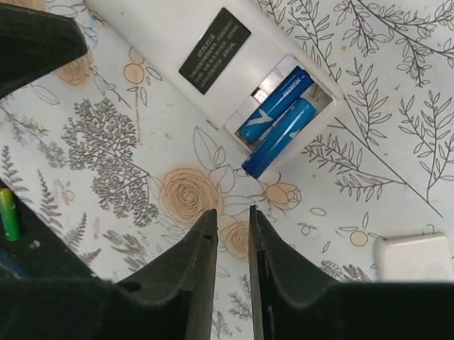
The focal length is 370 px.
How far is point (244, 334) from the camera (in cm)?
24.6
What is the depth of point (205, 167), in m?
0.211
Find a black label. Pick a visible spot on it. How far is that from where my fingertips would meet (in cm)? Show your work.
Where the fingertips would meet: at (232, 218), depth ≈ 14.9 cm
Black label: at (227, 34), depth ≈ 16.3 cm
Ahead = object depth - fingertip depth = 16.3 - 14.9 = 1.4 cm
Right of the fingertips ≈ -0.3 cm
Down from the fingertips ≈ -7.9 cm
Total distance = sqrt(ahead^2 + right^2 + down^2) = sqrt(1.4^2 + (-0.3)^2 + (-7.9)^2) = 8.0 cm
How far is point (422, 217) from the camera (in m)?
0.182
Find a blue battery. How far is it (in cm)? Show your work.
Location: (297, 81)
Edges: (242, 138), (307, 72)
Span in pixels = sqrt((307 - 242)^2 + (138 - 72)^2) = 93 px
Real span ≈ 4.3 cm
Distance = focal length * real span / span in pixels = 370 * 4.3 / 93 = 17.1 cm
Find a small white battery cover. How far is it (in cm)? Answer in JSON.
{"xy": [421, 258], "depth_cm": 18.4}
